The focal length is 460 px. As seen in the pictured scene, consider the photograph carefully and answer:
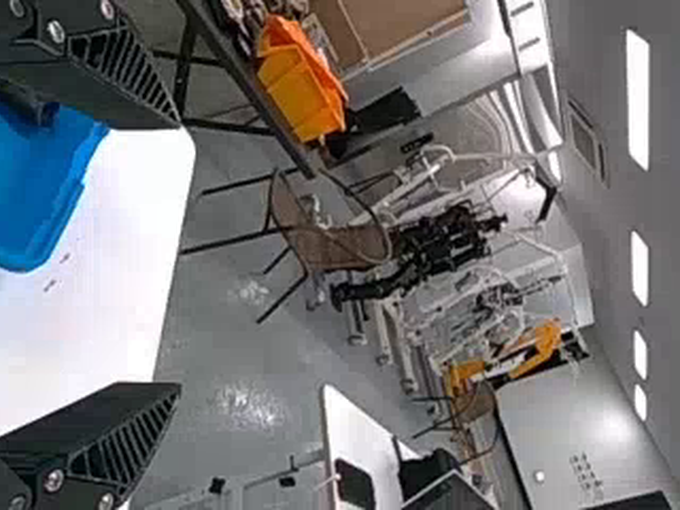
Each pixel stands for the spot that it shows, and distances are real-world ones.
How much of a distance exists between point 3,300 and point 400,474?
1117 mm

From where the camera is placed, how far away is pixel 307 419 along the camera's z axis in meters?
2.461

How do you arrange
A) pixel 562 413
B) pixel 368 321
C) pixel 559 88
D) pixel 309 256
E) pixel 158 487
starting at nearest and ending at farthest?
pixel 158 487 → pixel 309 256 → pixel 368 321 → pixel 559 88 → pixel 562 413

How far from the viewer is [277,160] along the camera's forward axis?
11.461ft

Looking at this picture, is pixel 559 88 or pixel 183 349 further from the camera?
pixel 559 88

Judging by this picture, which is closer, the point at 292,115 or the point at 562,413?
the point at 292,115

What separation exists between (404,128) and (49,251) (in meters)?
4.862

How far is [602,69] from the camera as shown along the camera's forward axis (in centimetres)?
383.9

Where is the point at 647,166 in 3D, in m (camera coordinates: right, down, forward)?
(2.570, -0.739, 3.794)

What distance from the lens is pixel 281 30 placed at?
1.313 m

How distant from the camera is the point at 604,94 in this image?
13.025ft

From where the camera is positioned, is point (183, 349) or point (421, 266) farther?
point (421, 266)

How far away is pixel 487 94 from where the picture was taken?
187.62 inches

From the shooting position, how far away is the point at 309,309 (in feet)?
9.914

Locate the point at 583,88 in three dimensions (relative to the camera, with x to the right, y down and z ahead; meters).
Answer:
(2.303, -1.581, 4.301)

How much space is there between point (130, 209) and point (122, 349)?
0.616ft

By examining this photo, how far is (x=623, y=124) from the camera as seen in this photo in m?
3.896

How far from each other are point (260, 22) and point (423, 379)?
4.088 metres

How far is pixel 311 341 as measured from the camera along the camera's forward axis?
9.454ft

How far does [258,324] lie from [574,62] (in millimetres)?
3850

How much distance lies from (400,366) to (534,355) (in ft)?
7.844

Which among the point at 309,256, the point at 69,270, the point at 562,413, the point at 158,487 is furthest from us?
the point at 562,413

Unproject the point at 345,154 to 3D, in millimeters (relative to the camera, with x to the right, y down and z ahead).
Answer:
(58, -1096, 5009)
